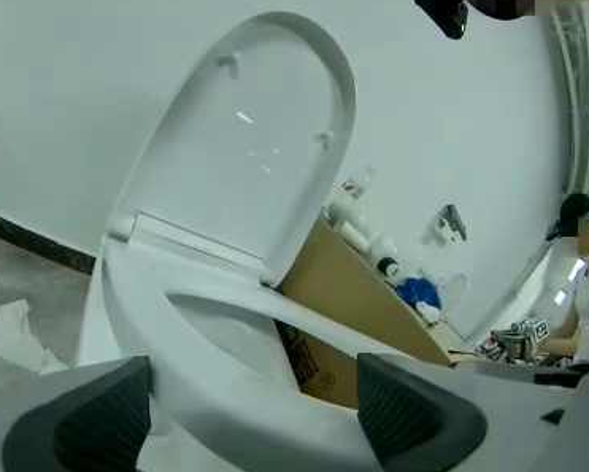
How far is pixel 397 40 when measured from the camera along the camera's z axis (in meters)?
0.693

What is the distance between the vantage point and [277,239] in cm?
56.6

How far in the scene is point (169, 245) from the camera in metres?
0.398

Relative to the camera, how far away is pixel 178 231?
16.65 inches

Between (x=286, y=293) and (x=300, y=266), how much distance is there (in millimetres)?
74

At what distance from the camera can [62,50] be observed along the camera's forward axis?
35.1cm

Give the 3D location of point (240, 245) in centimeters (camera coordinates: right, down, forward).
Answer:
(-11.9, 2.1, 52.4)

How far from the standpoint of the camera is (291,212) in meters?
0.559

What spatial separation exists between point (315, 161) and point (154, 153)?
34.0cm

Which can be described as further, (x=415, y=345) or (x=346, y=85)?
(x=346, y=85)

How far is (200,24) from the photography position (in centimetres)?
48.1

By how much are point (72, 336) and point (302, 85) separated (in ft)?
2.901

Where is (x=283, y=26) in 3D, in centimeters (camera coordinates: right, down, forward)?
(-0.7, -40.3, 38.2)

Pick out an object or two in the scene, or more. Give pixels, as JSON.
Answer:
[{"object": "seat", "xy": [226, 363]}]

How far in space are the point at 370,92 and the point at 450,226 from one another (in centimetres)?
85.7

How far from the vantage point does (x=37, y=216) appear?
0.504m

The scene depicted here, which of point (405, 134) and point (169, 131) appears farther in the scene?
point (405, 134)

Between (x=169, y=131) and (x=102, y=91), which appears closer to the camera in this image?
(x=169, y=131)
